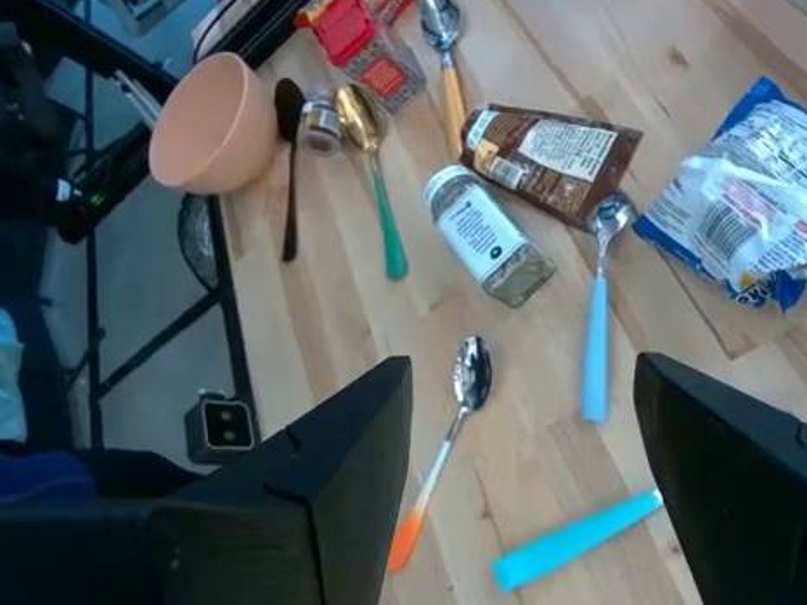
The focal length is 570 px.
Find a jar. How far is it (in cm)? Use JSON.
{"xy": [510, 267], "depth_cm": 36.4}
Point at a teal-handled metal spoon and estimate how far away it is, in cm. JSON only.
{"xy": [359, 113], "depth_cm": 51.5}
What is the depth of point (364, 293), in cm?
47.8
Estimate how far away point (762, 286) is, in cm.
28.4
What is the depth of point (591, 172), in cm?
39.5
